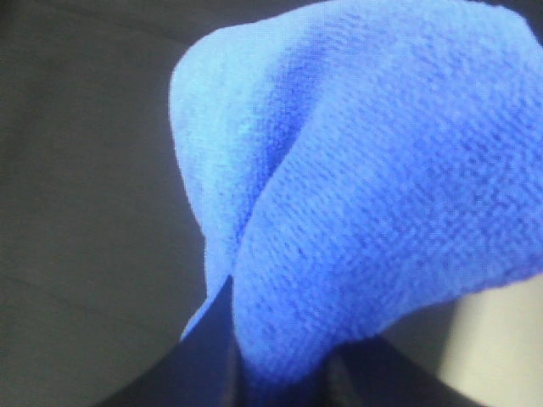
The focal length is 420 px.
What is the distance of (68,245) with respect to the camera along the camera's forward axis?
0.416 meters

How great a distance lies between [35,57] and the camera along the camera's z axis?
468 millimetres

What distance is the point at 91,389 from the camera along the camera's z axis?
38.5 centimetres

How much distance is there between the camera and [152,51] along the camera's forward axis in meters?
0.467

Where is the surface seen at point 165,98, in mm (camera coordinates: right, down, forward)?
(-112, -95, 450)

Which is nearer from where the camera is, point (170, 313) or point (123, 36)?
point (170, 313)

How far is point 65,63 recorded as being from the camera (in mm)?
466

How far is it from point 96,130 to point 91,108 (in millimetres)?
26

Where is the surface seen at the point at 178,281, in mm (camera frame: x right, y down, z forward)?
(-88, 87, 403)

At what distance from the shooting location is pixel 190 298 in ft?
1.310

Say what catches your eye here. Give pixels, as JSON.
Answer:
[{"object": "blue folded towel", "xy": [365, 187]}]

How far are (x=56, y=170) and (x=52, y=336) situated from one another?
6.31 inches

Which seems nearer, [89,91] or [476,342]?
[476,342]

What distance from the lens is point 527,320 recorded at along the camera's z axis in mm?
387

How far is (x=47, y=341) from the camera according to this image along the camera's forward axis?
39.6 cm

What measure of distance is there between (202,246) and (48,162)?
0.601ft

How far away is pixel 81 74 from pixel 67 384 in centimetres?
31.0
